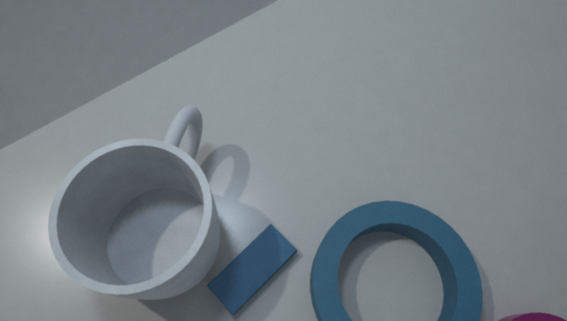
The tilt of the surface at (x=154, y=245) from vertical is 90 degrees.
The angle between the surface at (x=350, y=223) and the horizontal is 0 degrees.
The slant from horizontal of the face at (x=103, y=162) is 90 degrees.
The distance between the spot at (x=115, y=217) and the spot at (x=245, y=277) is 0.102 m.
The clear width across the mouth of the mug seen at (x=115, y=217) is 0.079 m.
